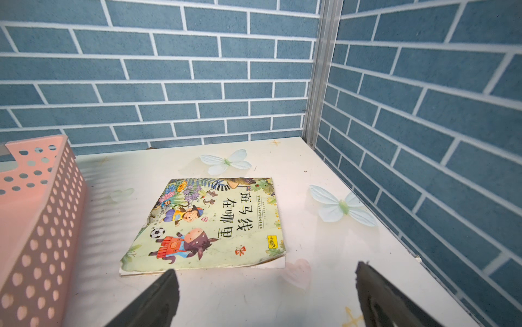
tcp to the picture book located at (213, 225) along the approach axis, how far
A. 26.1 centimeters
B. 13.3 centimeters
B. 13.3 centimeters
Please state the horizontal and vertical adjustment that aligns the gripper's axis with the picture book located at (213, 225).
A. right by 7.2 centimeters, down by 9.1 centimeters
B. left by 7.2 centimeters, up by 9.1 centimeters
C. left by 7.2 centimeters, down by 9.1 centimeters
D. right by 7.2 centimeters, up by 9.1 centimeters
C. left by 7.2 centimeters, down by 9.1 centimeters
